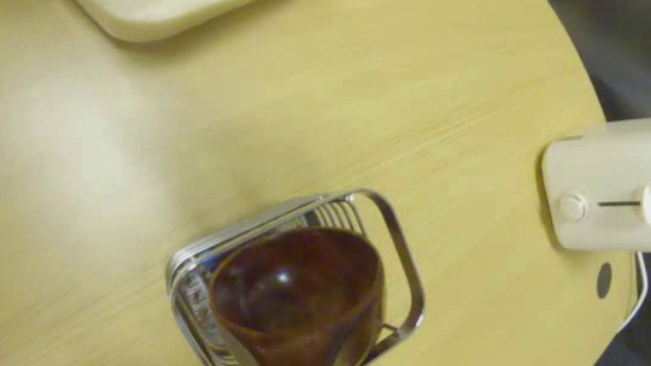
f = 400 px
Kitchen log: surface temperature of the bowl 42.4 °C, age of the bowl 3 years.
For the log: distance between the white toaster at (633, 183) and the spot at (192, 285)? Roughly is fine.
Around 14 inches.
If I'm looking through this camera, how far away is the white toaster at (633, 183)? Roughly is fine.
Looks like 10 inches.
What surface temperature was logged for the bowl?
The bowl's logged surface temperature was 42.4 °C.
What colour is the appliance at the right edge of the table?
The appliance at the right edge is white.
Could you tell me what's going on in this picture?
A dark reddish-brown bowl sits in a metal wire rack on a pale wooden table, with a white toaster at the right edge and part of a whitish object at the top.
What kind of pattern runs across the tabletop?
Light wood grain
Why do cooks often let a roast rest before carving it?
Resting helps the meat hold on to its juices when it is cut.
